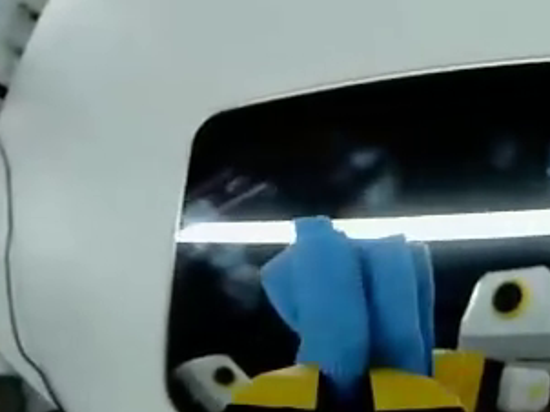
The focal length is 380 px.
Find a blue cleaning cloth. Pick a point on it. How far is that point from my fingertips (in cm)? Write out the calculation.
Where the fingertips would meet: pixel (357, 351), depth ≈ 12.8 cm
Blue cleaning cloth: pixel (354, 299), depth ≈ 10.9 cm
Forward = object depth - fingertip depth = 10.9 - 12.8 = -1.9 cm
Right of the fingertips ≈ -0.3 cm
Down from the fingertips ≈ -2.5 cm
Total distance = √(forward² + right² + down²) = √((-1.9)² + (-0.3)² + (-2.5)²) = 3.2 cm
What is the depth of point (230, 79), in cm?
21.0
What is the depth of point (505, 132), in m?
0.13
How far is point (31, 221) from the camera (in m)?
0.31
